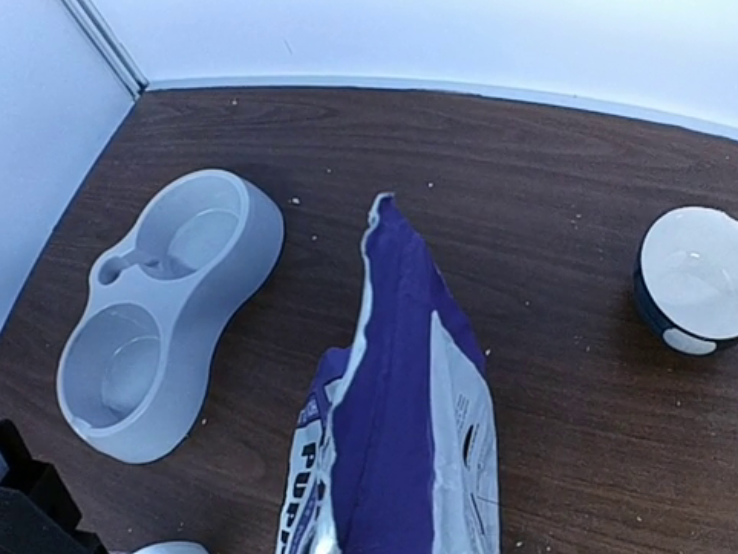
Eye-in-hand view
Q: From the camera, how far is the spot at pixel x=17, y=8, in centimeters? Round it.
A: The depth is 53 cm.
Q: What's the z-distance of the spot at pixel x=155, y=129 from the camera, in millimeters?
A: Estimated at 668 mm.
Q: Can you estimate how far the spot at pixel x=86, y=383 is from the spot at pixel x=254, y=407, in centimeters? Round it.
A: Approximately 18 cm.
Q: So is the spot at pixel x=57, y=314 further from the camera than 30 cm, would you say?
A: yes
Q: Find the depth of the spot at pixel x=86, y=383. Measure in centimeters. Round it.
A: The camera is 45 cm from the spot at pixel x=86, y=383.
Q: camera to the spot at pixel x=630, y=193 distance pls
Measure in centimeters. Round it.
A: 44 cm.
